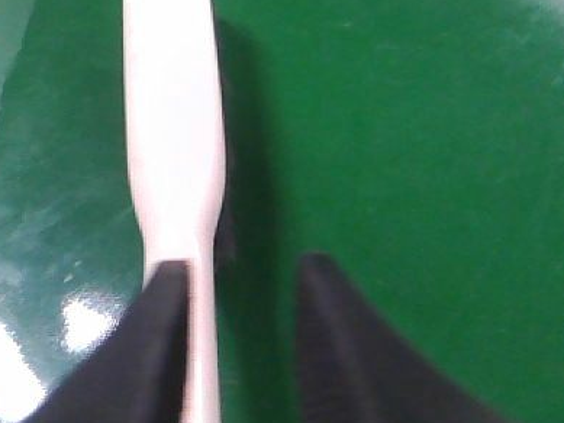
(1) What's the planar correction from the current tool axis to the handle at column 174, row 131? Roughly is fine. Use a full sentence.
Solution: The sideways and vertical offset from the gripper's axis to the handle at column 174, row 131 is 1 in left and 1 in down.
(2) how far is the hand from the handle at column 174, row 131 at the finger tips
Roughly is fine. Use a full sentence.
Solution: Measured from the fingertips, the handle at column 174, row 131 is 6 in away.
